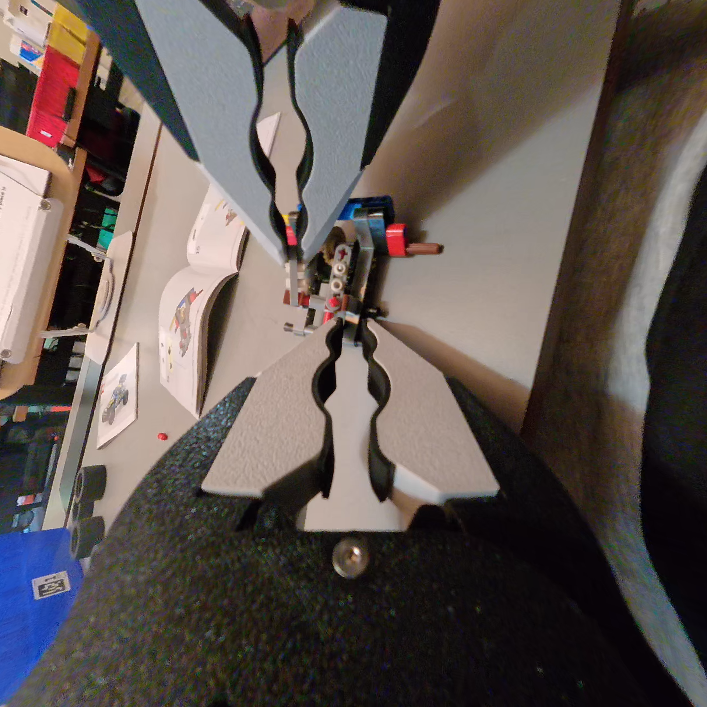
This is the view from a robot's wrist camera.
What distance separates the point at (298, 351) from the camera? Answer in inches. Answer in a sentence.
The camera is separated from the point at (298, 351) by 4.3 in.
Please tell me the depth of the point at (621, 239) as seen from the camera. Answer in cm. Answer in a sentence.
The depth of the point at (621, 239) is 14.9 cm.
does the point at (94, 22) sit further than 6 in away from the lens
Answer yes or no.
no
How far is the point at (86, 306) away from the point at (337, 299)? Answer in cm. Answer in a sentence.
As the crow flies, the point at (86, 306) to the point at (337, 299) is 175.2 cm.
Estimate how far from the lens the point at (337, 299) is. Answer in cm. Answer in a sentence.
From the lens, the point at (337, 299) is about 14.3 cm away.
